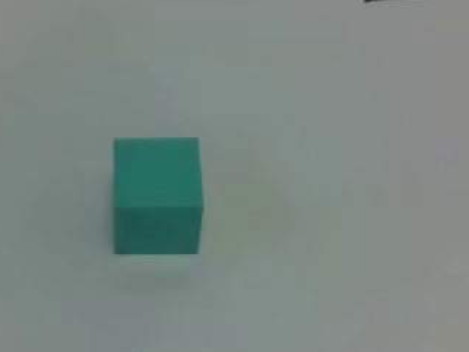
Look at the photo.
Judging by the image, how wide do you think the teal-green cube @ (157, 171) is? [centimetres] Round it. Close to 4 centimetres.
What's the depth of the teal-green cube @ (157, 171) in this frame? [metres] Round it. 0.40 metres, roughly.
